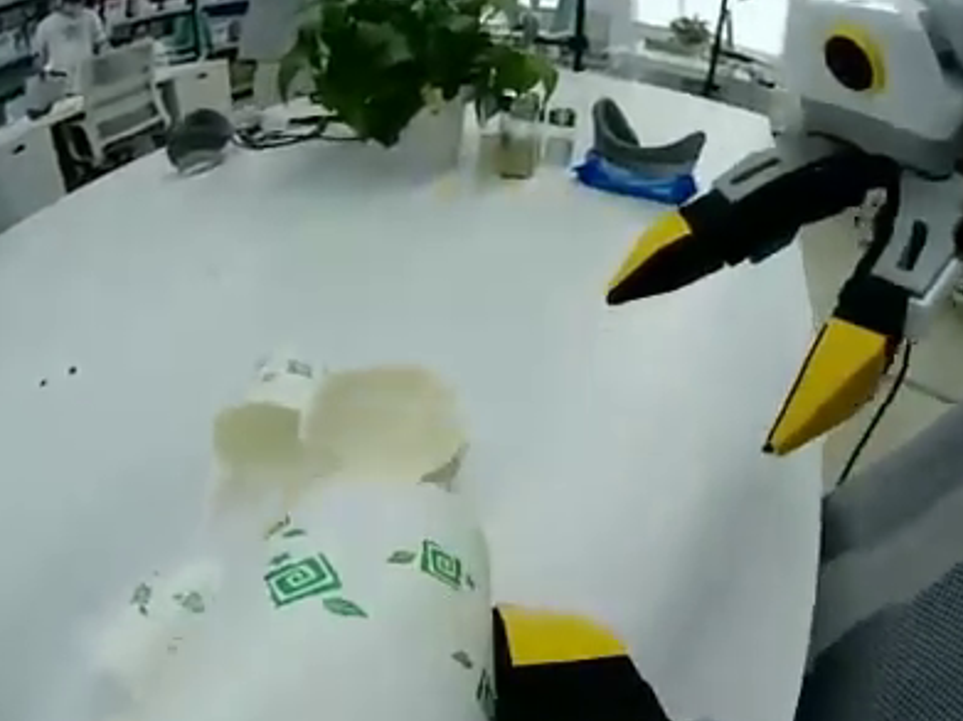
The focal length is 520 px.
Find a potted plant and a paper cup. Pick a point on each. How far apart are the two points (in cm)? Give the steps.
Potted plant: at (392, 57), depth ~ 57.4 cm
Paper cup: at (380, 424), depth ~ 23.7 cm
Offset in the image plane ~ 42.3 cm
Depth offset = 57.4 - 23.7 = 33.7 cm
Total distance = sqrt(offset in the image plane**2 + depth offset**2) = sqrt(42.3**2 + 33.7**2) = 54.1 cm
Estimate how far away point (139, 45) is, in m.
1.97
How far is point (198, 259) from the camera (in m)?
0.53
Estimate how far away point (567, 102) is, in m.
1.20
